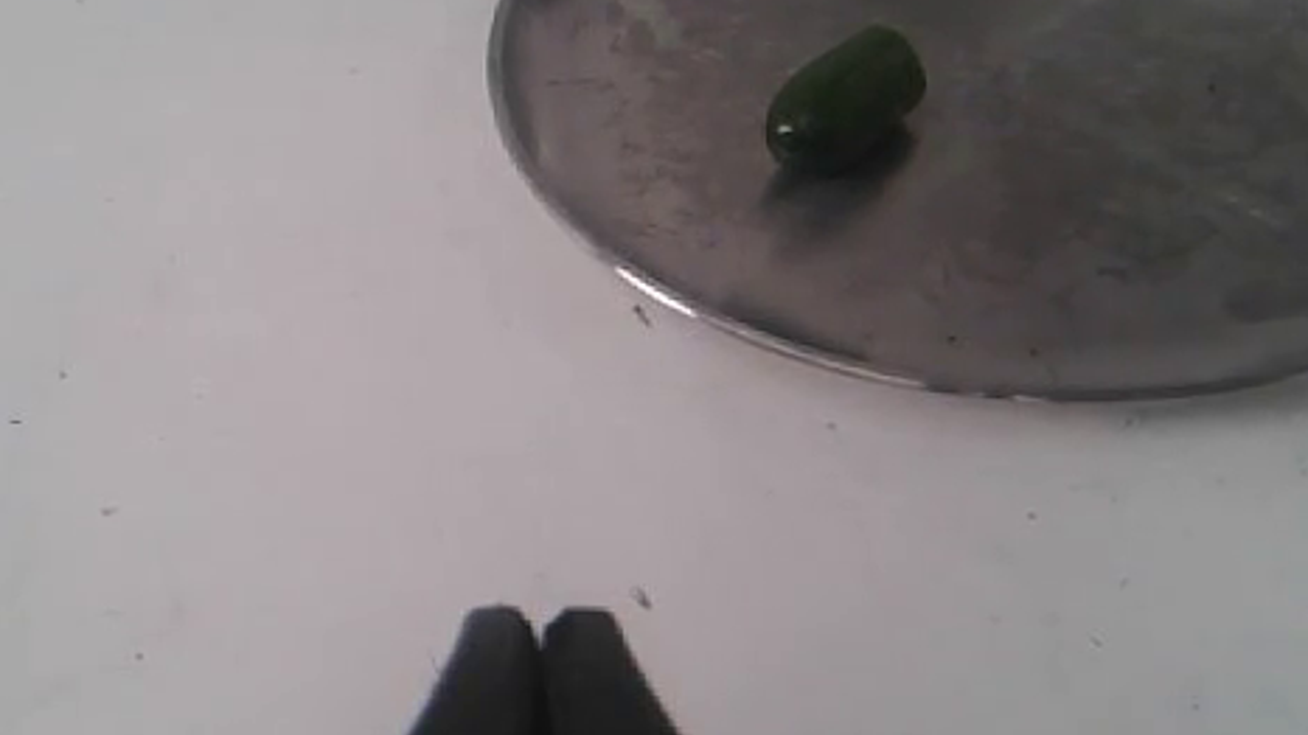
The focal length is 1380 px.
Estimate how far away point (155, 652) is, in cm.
24.9
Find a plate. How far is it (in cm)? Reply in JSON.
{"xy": [1146, 192], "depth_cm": 31.5}
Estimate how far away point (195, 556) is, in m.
0.263
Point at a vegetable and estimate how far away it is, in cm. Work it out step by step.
Pixel: (851, 93)
Edges: (815, 59), (872, 145)
Span in the image = √((872 − 815)² + (145 − 59)²) = 103 px
Actual span ≈ 2.4 cm
Depth = focal length × actual span ÷ span in the image = 1380 × 2.4 ÷ 103 = 32.2 cm
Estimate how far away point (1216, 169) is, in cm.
31.8
